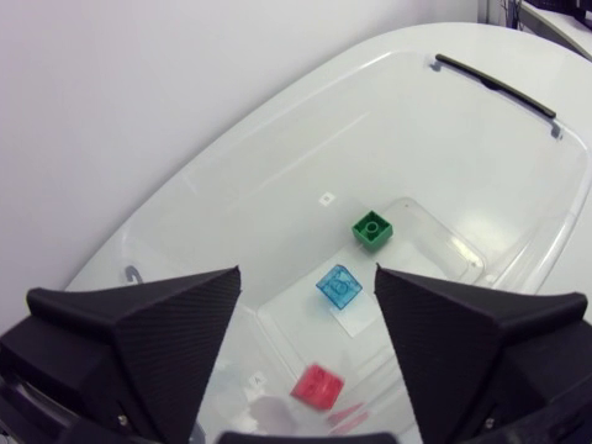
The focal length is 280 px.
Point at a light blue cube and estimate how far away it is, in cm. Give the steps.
Location: (338, 285)
Opposite edges: (328, 297), (351, 274)
Apparent span = sqrt((351 - 328)^2 + (297 - 274)^2) = 33 px
Real span: about 3.3 cm
Distance from the camera = focal length * real span / apparent span = 280 * 3.3 / 33 = 28.0 cm
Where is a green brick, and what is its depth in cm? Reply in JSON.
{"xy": [371, 230], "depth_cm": 29.6}
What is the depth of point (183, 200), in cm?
17.8
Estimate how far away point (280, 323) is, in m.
0.278
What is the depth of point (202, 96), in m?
0.447
